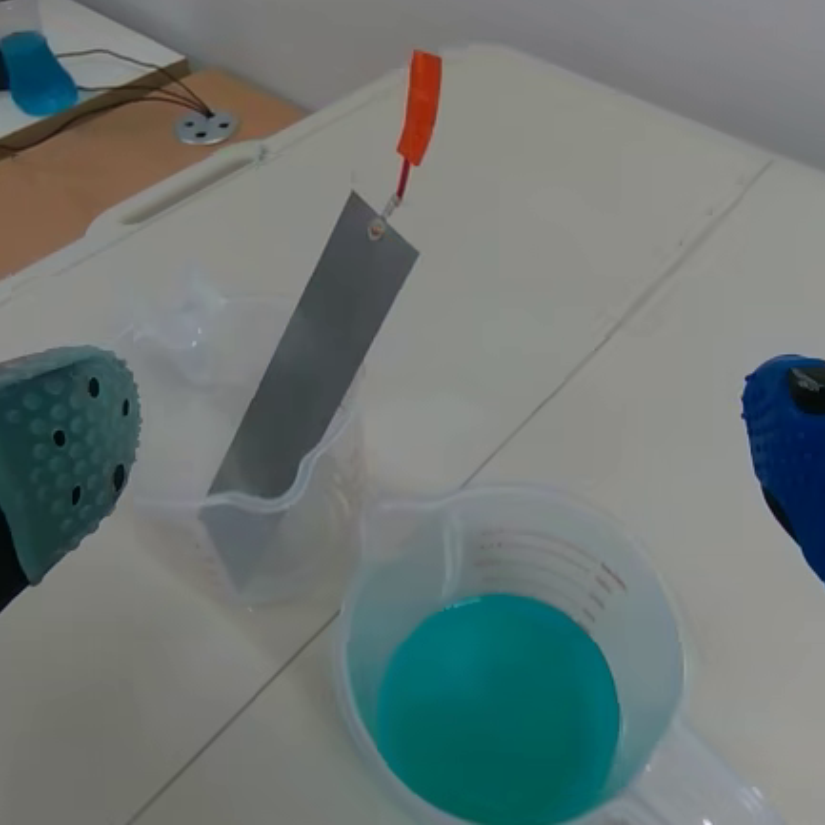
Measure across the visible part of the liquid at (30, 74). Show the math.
True size ≈ 6.1 cm
Opposite edges: (11, 84), (58, 61)
Size in the image = sqrt((58 - 11)^2 + (84 - 61)^2) = 52 px
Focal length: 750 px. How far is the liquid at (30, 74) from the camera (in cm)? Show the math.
Depth = focal length * true size / size in the image = 750 * 6.1 / 52 = 88.0 cm
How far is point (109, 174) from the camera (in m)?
0.83
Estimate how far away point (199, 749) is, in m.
0.26
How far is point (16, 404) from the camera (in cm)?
8.5
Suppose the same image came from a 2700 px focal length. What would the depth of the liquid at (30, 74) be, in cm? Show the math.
Depth = focal length * true size / size in the image = 2700 * 6.1 / 52 = 316.7 cm
